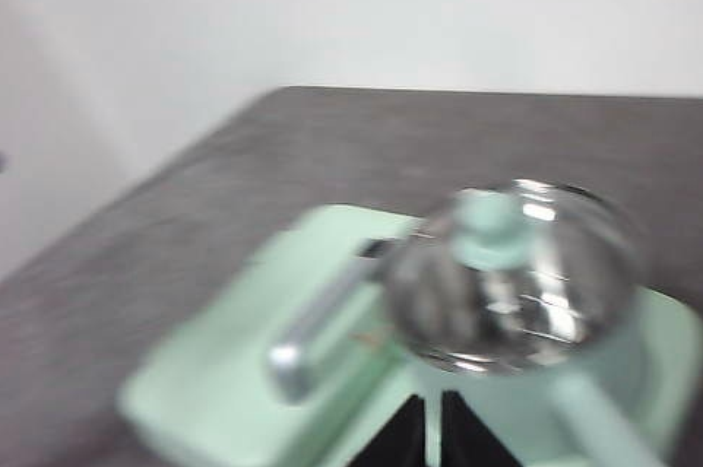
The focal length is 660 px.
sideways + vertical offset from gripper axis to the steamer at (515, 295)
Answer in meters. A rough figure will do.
Shift 0.05 meters right and 0.10 meters down.
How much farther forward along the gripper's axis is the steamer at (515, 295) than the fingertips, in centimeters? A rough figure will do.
I'd say 26 centimeters.
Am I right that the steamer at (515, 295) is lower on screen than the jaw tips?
No.
